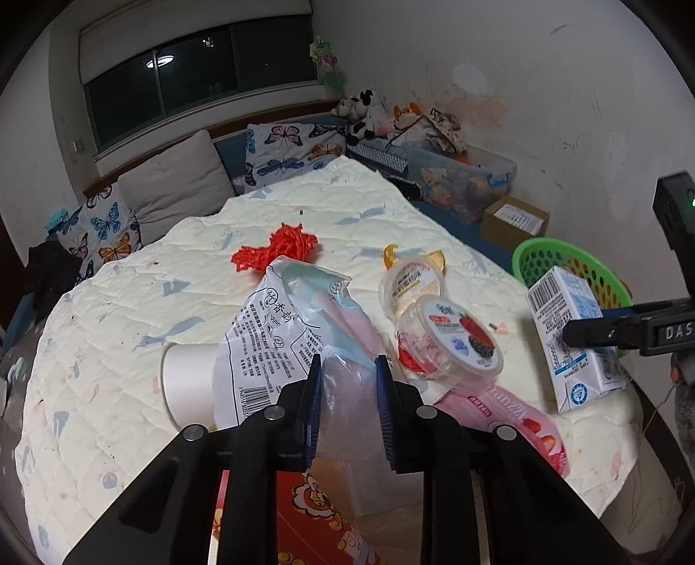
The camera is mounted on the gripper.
The photo places the surface at x=353, y=179 at a depth of 0.481 m.
Comparing the surface at x=350, y=516 and the surface at x=124, y=321, the more distant object is the surface at x=124, y=321.
The straight-line distance between the surface at x=323, y=123 and the surface at x=443, y=259 is 1.563 m.
